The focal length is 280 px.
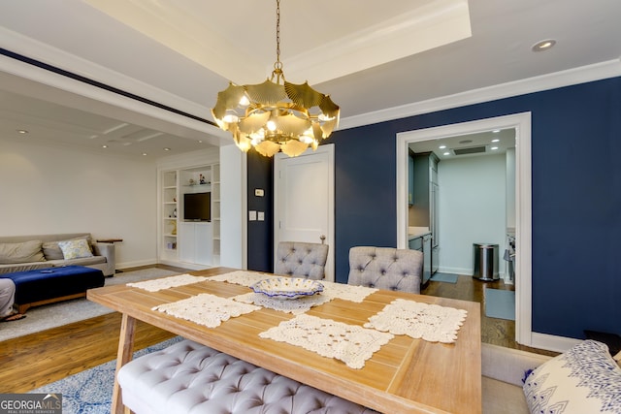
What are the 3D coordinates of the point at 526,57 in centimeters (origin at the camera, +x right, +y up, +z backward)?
(164, 113, -209)

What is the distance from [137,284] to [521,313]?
3168 mm

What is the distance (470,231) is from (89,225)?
756 centimetres

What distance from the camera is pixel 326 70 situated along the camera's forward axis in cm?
240

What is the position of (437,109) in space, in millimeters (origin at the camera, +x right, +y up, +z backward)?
(1330, 1029, -2895)

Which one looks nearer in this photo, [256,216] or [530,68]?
[530,68]

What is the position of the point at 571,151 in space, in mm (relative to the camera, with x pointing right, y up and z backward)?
(2215, 470, -2344)

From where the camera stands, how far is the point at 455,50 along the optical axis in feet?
6.54

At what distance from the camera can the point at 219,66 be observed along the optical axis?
231 cm

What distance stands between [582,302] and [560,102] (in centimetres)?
170

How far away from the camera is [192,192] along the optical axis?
648cm

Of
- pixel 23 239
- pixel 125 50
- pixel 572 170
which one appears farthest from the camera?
pixel 23 239

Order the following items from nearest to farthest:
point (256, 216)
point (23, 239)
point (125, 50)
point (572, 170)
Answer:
1. point (125, 50)
2. point (572, 170)
3. point (256, 216)
4. point (23, 239)

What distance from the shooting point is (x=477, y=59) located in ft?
6.93

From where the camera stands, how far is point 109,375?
2012mm

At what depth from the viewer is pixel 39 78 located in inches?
78.0

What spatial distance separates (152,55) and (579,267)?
380cm

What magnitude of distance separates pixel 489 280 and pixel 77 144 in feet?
26.0

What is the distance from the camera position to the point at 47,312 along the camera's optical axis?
133 inches

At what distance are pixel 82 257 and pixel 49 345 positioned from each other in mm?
2787

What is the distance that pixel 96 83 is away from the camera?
226 cm

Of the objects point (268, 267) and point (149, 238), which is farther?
point (149, 238)

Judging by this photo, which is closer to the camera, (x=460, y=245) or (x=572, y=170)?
(x=572, y=170)
